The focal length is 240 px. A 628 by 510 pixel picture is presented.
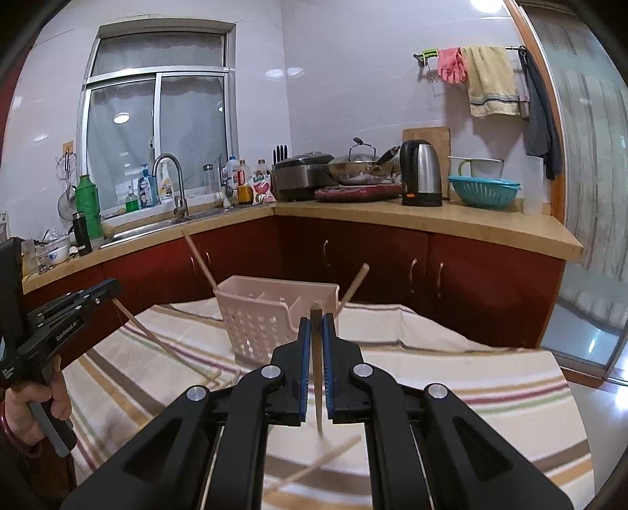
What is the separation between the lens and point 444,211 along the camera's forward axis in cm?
63.6

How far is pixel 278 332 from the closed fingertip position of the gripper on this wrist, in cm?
20.7

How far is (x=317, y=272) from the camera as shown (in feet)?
3.202

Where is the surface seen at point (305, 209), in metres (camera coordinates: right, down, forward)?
(-0.040, -0.215, 0.915)

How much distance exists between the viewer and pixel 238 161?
4.493 feet

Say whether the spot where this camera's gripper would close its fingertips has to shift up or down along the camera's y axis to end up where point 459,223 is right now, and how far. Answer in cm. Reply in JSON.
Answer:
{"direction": "up", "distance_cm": 13.5}

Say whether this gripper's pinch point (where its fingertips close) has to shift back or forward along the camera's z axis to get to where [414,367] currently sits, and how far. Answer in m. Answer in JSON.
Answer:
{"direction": "forward", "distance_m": 0.213}

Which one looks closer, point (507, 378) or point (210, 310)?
point (507, 378)

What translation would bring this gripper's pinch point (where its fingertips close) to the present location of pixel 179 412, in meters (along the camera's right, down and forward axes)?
(-0.039, 0.005, -0.079)

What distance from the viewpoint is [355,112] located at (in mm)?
1209

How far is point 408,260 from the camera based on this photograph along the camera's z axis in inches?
25.38

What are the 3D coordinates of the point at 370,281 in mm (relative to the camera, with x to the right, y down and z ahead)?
(180, 54, 773)

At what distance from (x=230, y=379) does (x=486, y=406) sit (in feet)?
1.325

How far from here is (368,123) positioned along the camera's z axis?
1.174 metres

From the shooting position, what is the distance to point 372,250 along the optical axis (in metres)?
0.732

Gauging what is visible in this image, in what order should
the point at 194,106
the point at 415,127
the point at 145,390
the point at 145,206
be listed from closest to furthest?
the point at 145,390
the point at 415,127
the point at 145,206
the point at 194,106

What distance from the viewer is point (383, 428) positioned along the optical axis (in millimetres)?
48

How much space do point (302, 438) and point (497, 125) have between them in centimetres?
122.7

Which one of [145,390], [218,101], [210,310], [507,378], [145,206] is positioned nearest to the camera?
[507,378]

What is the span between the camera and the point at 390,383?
6.5cm

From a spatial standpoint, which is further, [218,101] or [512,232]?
[218,101]

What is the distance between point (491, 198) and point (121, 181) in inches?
75.28

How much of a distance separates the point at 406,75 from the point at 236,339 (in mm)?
1361

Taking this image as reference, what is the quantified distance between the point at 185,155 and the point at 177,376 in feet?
4.955

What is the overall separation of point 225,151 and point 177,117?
456 mm

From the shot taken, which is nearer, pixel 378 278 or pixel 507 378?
pixel 507 378

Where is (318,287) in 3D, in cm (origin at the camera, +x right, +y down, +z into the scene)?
(0.4, 3.2, 34.2)
